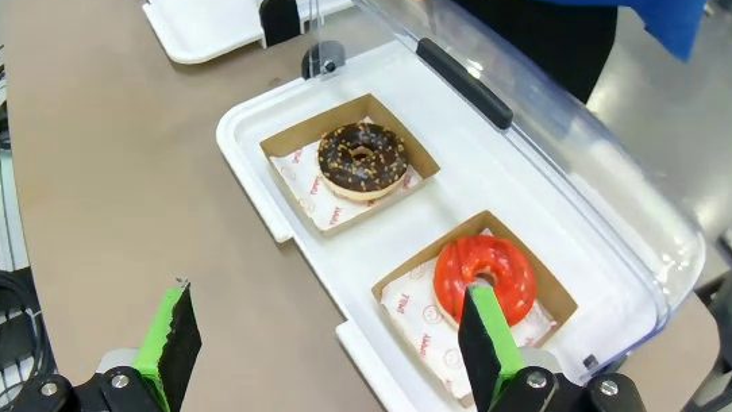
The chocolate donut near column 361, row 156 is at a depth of 49.4cm.
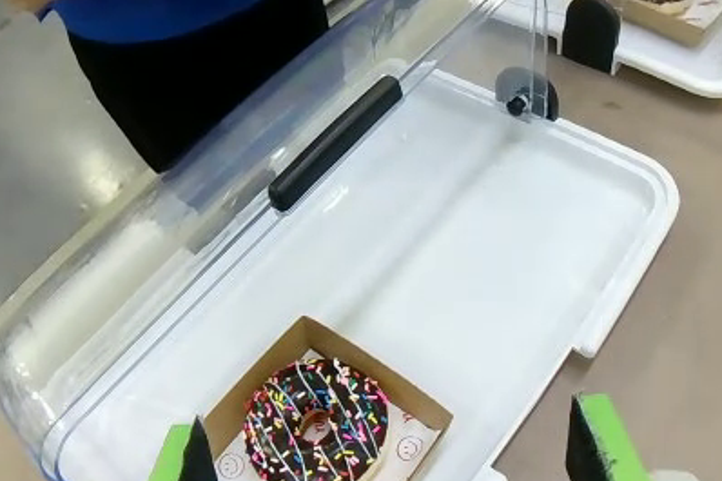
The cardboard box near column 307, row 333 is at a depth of 44.7cm.
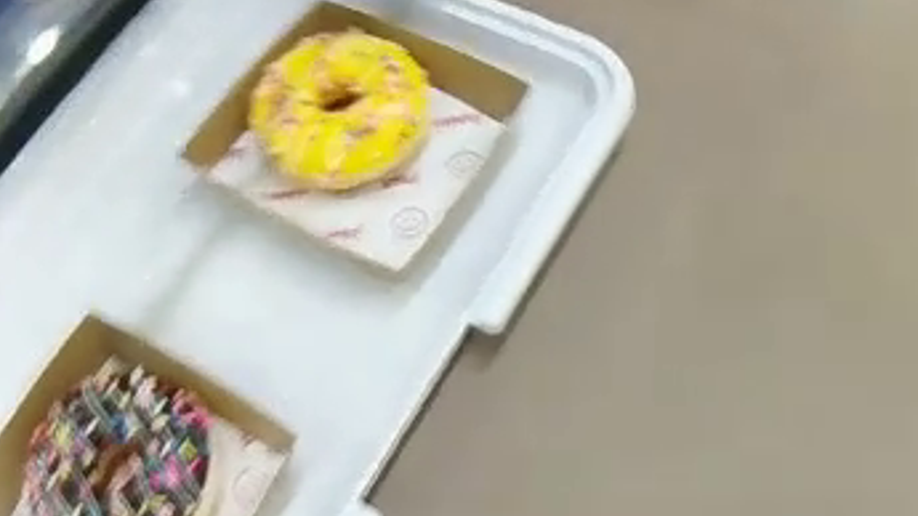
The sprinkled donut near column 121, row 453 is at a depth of 40.5cm.
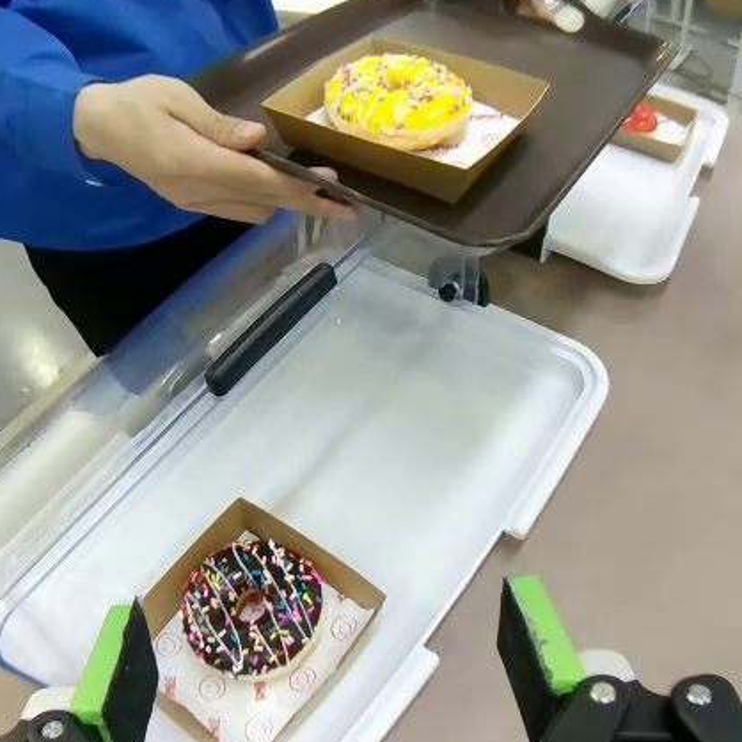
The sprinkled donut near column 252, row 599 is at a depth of 39.6cm.
